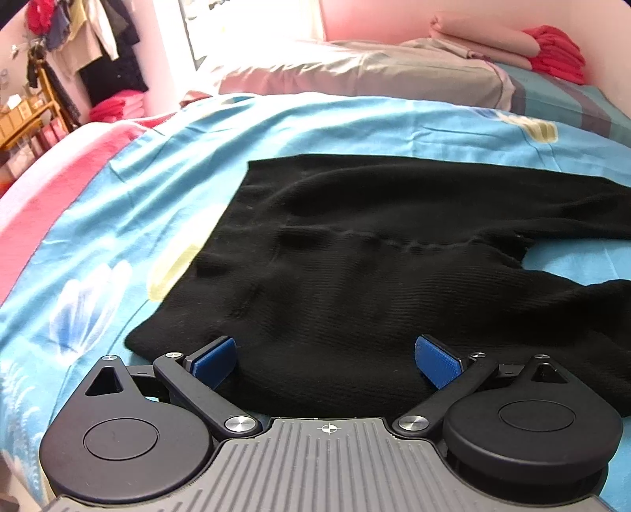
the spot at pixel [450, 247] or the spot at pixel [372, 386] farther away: spot at pixel [450, 247]
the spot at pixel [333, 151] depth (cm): 34.8
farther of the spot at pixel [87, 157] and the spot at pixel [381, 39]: spot at pixel [381, 39]
